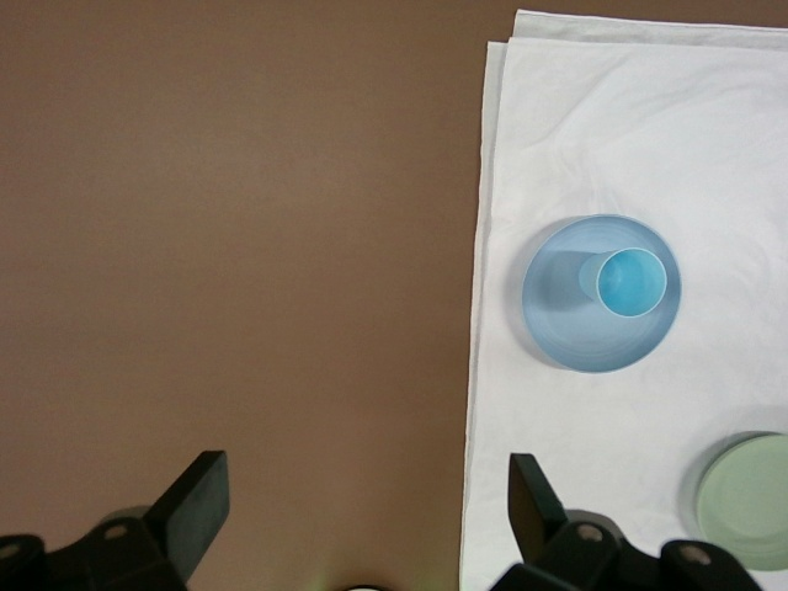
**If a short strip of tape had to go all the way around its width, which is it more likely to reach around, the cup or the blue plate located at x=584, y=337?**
The cup.

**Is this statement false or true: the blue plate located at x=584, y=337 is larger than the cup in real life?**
True.

